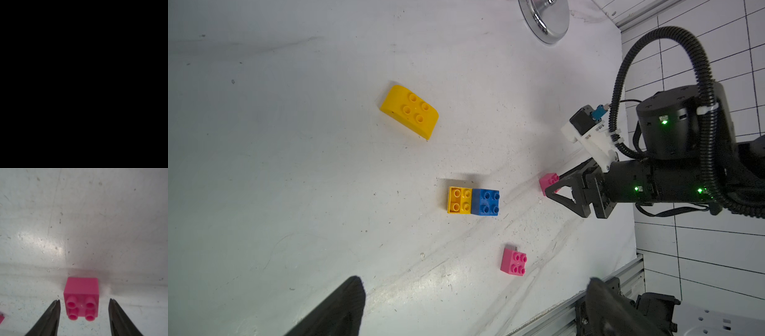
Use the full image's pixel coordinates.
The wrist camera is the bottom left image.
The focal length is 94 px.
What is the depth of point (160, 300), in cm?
10.7
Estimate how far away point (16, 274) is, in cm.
10.2
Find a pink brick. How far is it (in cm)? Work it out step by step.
Pixel: (81, 299)
Opposite edges: (64, 298), (98, 299)
Span in the image = √((98 - 64)² + (299 - 298)²) = 34 px
Physical span ≈ 3.0 cm
Depth = focal length · physical span / span in the image = 94 · 3.0 / 34 = 8.3 cm
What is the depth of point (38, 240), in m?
0.084
